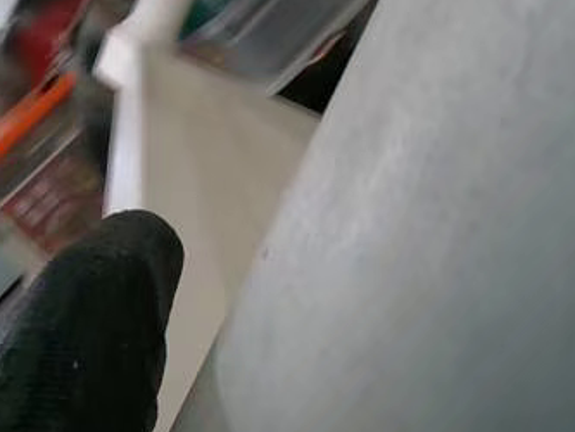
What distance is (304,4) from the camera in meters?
0.849

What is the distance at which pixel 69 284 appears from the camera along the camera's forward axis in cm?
7.3

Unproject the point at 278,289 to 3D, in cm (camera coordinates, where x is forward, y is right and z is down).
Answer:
(6.4, -0.1, 0.7)

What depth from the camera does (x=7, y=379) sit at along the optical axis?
62mm

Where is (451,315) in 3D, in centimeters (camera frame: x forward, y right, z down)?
(5.5, 1.3, 0.8)

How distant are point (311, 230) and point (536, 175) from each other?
20 millimetres

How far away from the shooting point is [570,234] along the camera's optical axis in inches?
2.09

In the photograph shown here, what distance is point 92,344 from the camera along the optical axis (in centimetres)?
6.8

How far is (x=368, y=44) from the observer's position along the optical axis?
6.5cm

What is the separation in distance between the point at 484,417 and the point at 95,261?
0.043 meters

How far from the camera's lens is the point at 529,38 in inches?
2.09

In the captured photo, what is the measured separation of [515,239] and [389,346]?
1.3cm

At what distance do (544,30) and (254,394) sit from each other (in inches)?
1.54

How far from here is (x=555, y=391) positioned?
5.6cm

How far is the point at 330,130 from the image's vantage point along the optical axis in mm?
66

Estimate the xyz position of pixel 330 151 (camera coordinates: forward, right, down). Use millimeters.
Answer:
(64, 4, -6)
